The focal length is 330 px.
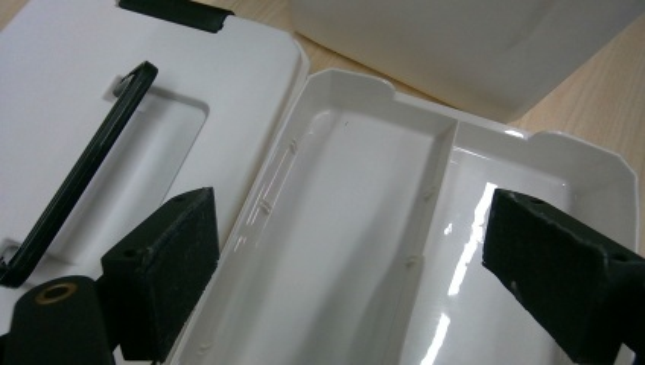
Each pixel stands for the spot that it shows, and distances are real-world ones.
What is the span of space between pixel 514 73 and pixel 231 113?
0.143 meters

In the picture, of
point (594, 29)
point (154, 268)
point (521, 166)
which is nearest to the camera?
point (154, 268)

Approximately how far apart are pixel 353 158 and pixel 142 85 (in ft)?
0.375

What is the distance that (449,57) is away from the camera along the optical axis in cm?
17.0

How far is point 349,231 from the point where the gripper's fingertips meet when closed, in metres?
0.071

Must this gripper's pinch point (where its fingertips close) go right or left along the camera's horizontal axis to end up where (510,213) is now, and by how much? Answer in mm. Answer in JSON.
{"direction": "right", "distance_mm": 41}

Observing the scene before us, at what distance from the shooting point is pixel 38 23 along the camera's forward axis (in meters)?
0.195

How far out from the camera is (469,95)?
0.186m

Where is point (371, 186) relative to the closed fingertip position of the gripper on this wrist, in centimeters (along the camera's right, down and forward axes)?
(1.9, -0.5, 7.7)

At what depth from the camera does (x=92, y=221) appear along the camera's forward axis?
160 mm

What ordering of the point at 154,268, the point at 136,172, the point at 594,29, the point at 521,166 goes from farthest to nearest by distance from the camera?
the point at 521,166 > the point at 136,172 > the point at 594,29 > the point at 154,268

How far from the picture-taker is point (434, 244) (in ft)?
0.591

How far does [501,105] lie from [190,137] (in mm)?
170

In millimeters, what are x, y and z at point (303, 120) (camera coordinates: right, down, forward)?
(-11, -36, 191)

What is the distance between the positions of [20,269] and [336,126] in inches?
6.37

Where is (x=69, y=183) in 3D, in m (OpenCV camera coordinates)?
(-0.105, 0.000, 0.136)

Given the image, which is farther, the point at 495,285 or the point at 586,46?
the point at 495,285

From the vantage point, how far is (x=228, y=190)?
0.161 m

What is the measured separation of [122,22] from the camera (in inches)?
7.72

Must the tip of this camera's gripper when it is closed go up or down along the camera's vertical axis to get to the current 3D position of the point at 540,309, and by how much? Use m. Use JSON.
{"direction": "down", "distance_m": 0.023}

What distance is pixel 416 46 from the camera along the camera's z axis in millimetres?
176

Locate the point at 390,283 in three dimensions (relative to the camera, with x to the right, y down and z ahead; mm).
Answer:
(35, 53, 173)

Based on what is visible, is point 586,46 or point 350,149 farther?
point 350,149

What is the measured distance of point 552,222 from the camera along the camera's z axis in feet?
0.250

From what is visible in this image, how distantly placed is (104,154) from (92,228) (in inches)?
1.73

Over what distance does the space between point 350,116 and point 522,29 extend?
0.317 ft

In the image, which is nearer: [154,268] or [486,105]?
[154,268]
